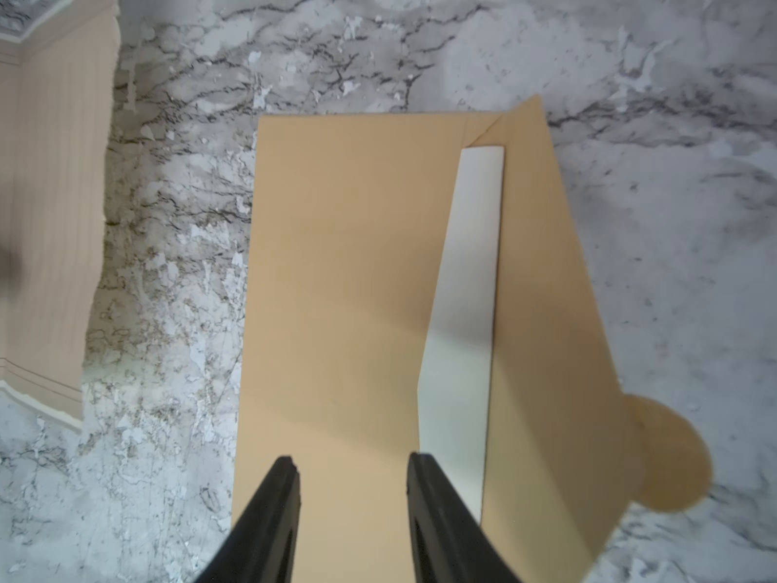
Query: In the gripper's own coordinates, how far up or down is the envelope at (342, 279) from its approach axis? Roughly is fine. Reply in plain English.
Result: You'd move 3 centimetres up.
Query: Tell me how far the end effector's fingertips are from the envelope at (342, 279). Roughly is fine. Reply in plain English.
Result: About 7 centimetres from the envelope at (342, 279).
